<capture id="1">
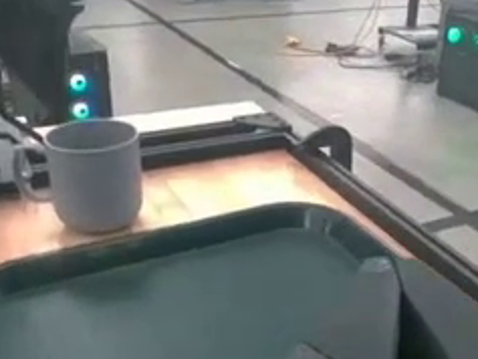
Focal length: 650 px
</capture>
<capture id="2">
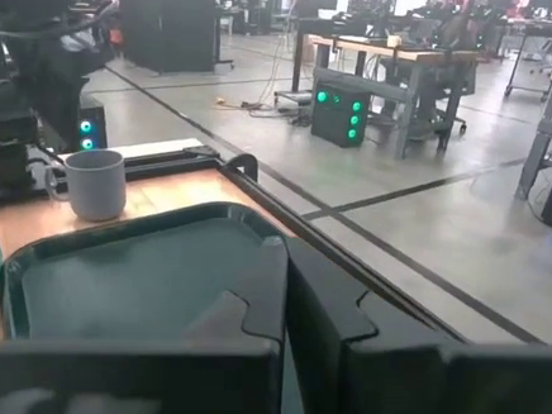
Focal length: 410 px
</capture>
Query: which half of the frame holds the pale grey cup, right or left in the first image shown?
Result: left
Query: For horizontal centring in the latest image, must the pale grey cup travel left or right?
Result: right
